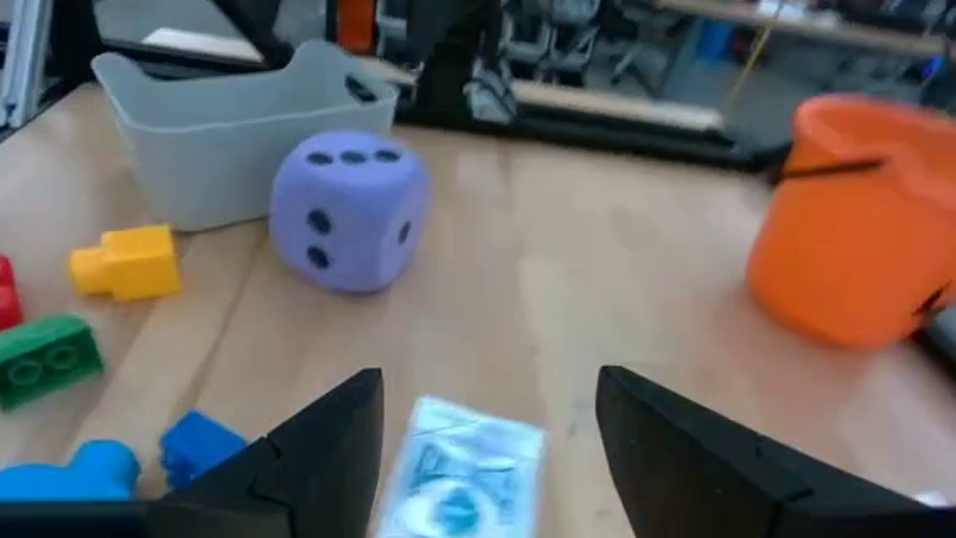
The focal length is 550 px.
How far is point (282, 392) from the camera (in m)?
0.294
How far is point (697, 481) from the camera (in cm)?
7.1
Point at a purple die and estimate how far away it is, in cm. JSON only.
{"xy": [349, 208], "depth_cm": 31.8}
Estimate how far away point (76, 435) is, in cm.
25.8
